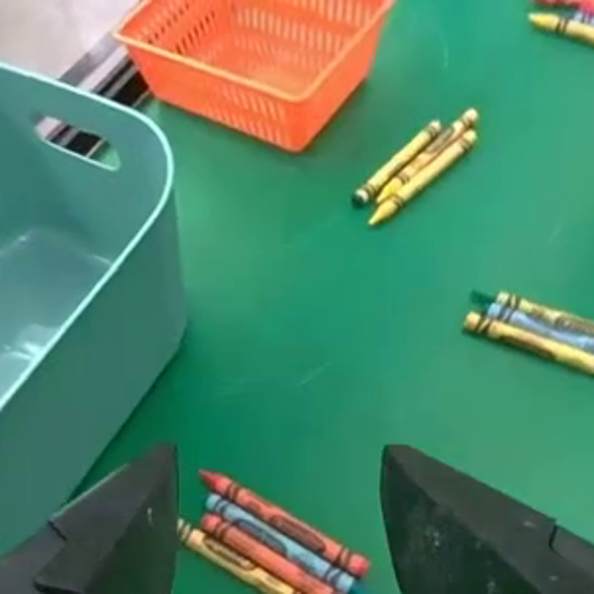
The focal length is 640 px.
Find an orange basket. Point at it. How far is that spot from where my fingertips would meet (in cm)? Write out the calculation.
Where the fingertips would meet: at (283, 471), depth ≈ 11.0 cm
Orange basket: at (260, 61), depth ≈ 46.0 cm
Forward = object depth - fingertip depth = 46.0 - 11.0 = 35.0 cm
Right of the fingertips ≈ 1.7 cm
Down from the fingertips ≈ -23.5 cm
Straight-line distance = √(forward² + right² + down²) = √(35.0² + 1.7² + (-23.5)²) = 42.2 cm
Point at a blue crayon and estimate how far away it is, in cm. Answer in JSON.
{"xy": [278, 541], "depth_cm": 29.6}
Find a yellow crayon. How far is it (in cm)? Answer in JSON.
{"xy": [199, 541], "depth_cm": 30.2}
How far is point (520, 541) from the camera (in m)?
0.070
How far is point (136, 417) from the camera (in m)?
0.345
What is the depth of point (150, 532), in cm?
8.0
